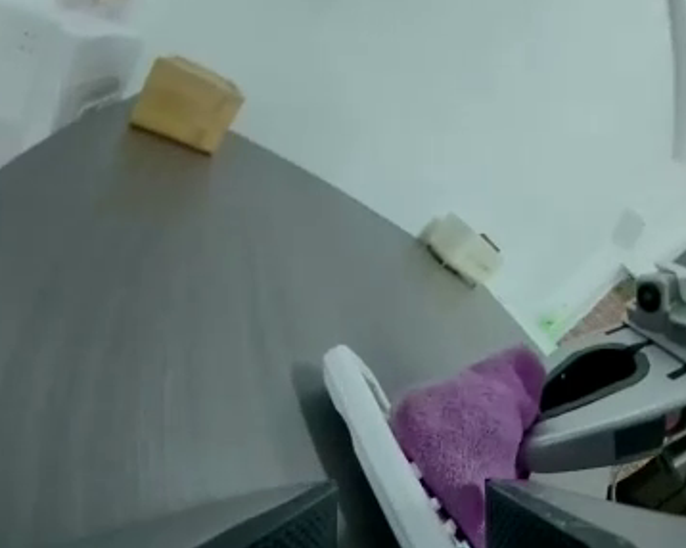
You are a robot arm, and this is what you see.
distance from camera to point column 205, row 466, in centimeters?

8.9 cm

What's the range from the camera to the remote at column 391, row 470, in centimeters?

9.1 cm

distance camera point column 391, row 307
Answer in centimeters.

31.1 cm

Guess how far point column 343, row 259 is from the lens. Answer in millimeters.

341 mm

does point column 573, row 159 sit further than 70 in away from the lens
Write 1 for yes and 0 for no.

0

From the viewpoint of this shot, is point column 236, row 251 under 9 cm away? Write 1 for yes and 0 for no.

0

